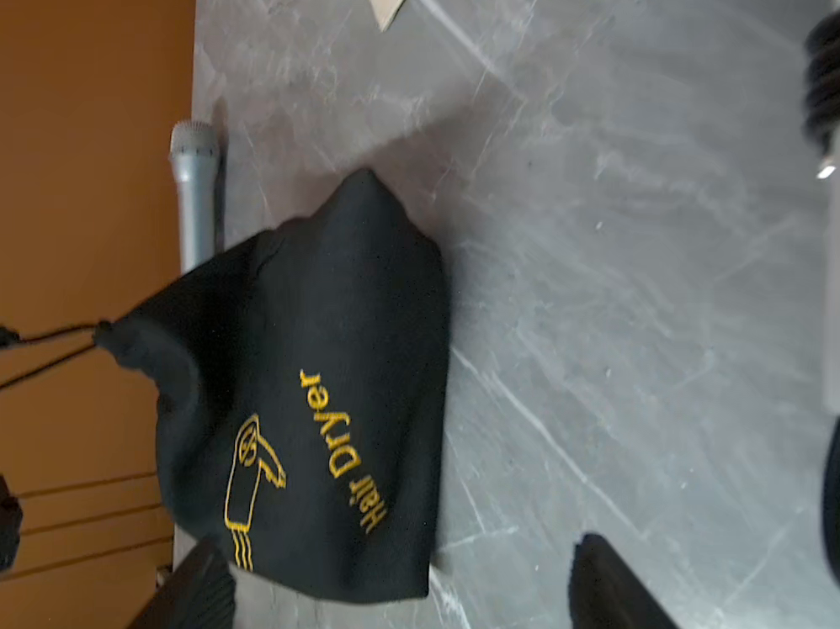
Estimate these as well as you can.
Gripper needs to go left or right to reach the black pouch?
Left
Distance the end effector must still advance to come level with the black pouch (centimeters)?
14.7 centimeters
